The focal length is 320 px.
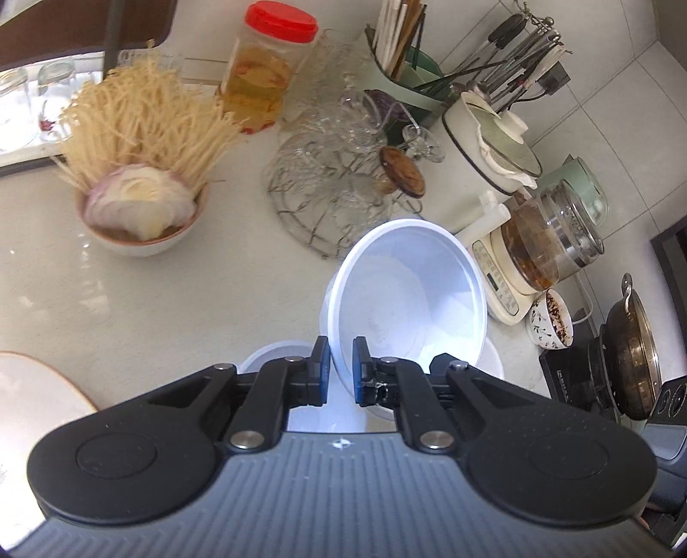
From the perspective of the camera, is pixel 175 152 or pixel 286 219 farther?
pixel 286 219

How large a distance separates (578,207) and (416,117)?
300mm

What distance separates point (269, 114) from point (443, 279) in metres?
0.33

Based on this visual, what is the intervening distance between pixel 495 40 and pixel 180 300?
599 mm

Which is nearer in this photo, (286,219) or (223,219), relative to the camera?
(223,219)

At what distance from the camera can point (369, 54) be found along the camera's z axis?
372 mm

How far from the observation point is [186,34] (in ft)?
0.99

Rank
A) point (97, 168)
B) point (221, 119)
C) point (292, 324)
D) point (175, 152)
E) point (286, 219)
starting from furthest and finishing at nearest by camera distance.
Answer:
point (286, 219) → point (292, 324) → point (221, 119) → point (175, 152) → point (97, 168)

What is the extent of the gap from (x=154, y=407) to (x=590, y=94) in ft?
4.00

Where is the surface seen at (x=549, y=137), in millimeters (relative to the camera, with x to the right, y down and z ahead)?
(702, -449, 867)

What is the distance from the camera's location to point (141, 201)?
0.18 metres

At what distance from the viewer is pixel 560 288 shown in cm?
73.8

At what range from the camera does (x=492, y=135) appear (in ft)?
1.26

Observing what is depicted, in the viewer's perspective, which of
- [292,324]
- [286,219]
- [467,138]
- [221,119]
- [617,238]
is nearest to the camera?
[221,119]

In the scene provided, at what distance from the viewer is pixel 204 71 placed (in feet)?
1.23

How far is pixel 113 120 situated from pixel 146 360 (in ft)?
0.64

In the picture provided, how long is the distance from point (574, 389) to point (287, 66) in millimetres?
805

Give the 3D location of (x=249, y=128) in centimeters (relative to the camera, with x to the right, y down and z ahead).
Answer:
(-12.7, -19.0, 39.2)

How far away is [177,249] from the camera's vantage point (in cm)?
28.0

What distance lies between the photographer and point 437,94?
45.7 centimetres

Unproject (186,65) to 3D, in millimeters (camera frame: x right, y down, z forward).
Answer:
(-224, -292, 351)

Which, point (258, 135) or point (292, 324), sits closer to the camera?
point (292, 324)

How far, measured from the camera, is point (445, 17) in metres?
0.40
